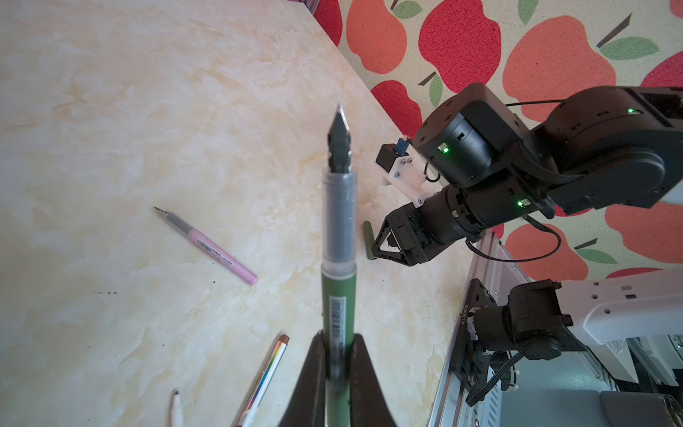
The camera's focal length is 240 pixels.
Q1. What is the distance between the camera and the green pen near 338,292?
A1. 7.3 cm

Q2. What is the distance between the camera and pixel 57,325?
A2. 17.9 cm

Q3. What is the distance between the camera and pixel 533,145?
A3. 20.0 cm

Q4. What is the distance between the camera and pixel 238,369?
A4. 22.6 cm

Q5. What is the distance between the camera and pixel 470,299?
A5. 45.3 cm

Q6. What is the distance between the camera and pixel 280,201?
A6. 32.6 cm

